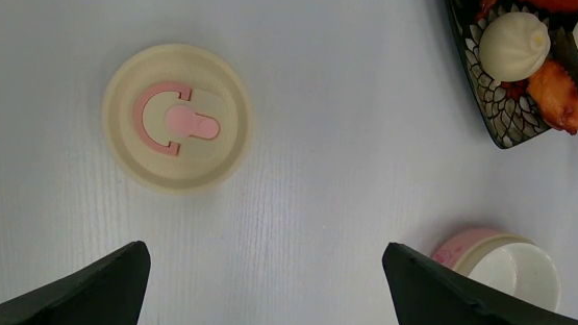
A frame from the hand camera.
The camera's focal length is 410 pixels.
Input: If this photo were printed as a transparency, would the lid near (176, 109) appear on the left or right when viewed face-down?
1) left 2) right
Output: 2
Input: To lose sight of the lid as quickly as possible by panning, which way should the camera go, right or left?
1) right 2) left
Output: 1
